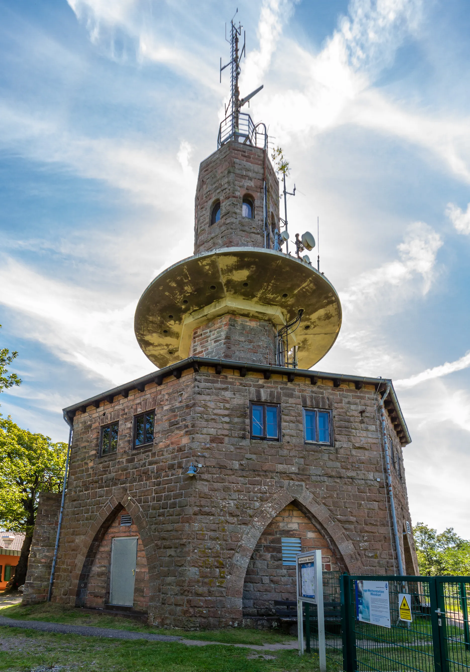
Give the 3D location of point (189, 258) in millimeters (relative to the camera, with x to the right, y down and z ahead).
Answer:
(-1320, -2236, 15203)

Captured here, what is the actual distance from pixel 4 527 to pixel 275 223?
1853cm

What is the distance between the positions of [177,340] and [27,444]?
11.5m

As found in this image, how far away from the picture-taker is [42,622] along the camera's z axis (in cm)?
1203

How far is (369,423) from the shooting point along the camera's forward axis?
13.6 m

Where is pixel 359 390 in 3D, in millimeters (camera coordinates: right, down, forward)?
(3273, 1419, 13906)

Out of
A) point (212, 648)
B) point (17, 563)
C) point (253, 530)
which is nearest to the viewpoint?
point (212, 648)

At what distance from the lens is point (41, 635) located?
10.1 meters

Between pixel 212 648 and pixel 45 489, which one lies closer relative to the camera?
pixel 212 648

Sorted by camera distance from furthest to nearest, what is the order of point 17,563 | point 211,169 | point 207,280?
point 17,563 > point 211,169 > point 207,280

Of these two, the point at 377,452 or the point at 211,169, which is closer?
the point at 377,452

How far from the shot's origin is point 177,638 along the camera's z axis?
988 cm

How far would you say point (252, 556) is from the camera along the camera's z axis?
38.8 feet

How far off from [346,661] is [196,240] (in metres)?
14.0

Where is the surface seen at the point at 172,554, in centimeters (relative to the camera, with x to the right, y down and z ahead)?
(-136, 476, 1153)

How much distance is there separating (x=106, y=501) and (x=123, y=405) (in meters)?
2.53

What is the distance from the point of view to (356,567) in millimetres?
12031

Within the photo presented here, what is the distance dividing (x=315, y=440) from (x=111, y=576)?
6.15 metres

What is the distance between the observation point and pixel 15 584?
24.2 m

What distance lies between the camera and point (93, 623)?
11766 mm

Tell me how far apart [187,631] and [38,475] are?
17273 mm

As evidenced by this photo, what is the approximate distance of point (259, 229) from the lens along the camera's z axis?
17438 millimetres

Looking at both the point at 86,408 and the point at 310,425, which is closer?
the point at 310,425
